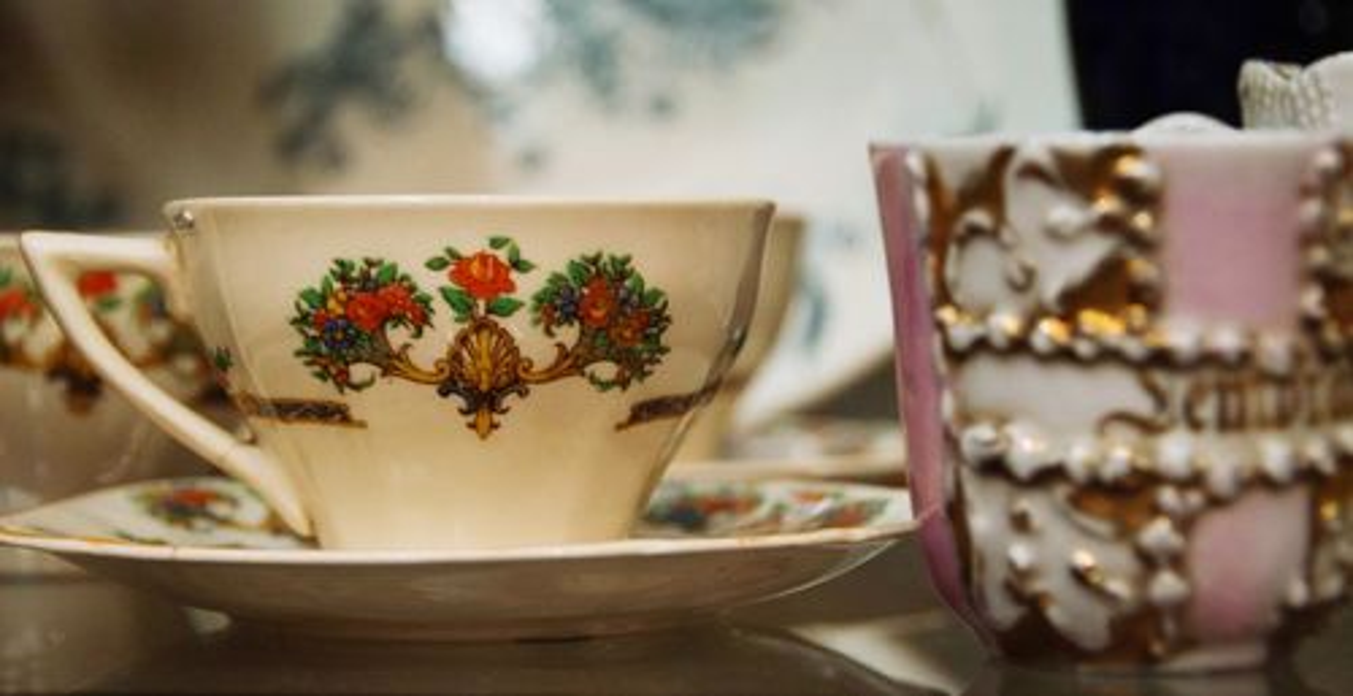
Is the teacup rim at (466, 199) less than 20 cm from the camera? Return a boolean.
False
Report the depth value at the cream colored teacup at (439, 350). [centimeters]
About 46.5 cm.
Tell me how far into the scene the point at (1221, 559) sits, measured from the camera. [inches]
About 16.3 in.
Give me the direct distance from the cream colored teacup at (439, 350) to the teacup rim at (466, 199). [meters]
About 0.023 m.
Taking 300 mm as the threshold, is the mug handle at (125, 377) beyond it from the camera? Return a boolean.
True
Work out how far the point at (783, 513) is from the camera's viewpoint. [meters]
About 0.531 m.
